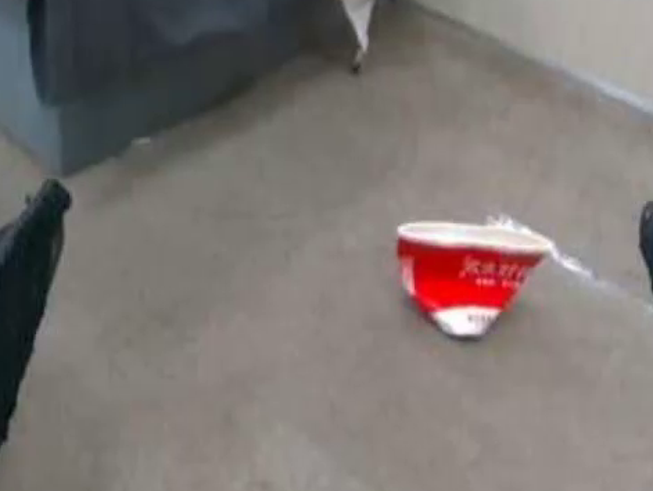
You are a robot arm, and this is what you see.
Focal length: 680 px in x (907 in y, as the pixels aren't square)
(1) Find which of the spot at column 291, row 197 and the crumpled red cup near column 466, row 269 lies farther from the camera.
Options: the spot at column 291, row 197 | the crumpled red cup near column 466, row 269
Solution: the spot at column 291, row 197
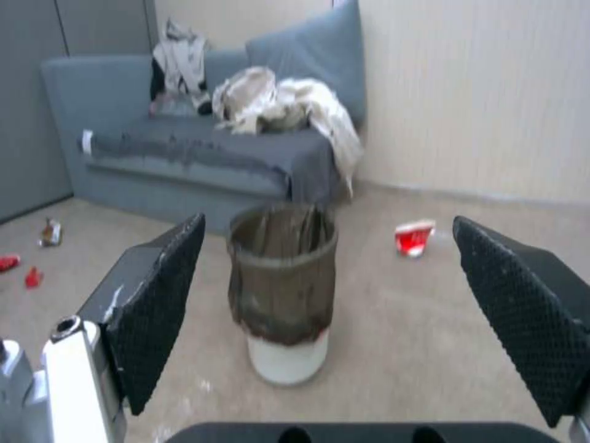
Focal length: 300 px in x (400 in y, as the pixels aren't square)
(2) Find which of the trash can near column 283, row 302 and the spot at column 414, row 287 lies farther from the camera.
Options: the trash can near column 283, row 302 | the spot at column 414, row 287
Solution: the spot at column 414, row 287
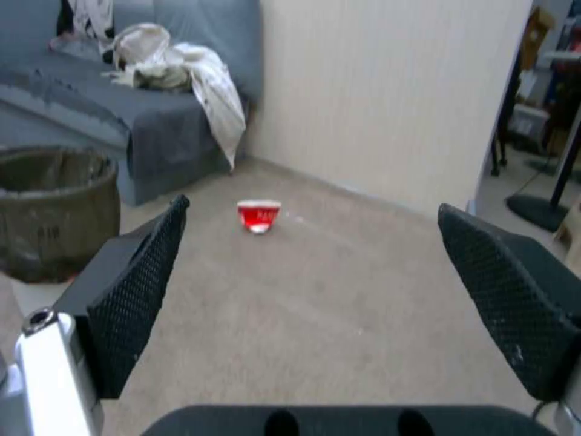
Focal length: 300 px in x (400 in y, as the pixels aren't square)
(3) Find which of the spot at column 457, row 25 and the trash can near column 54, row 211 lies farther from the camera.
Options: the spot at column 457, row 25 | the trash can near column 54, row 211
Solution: the spot at column 457, row 25
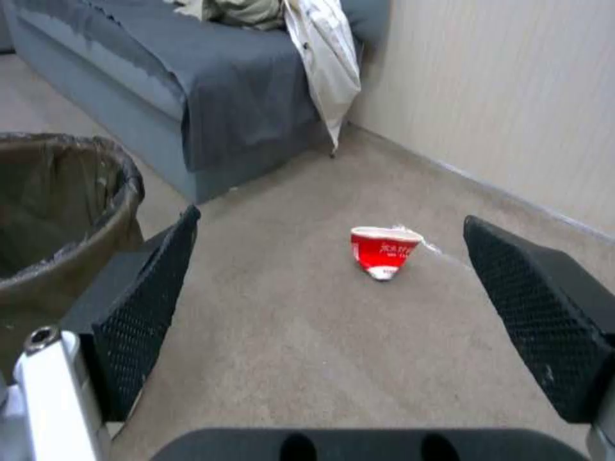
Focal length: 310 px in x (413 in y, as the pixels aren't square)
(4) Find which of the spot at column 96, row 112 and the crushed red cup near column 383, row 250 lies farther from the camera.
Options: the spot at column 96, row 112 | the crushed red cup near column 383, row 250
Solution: the spot at column 96, row 112
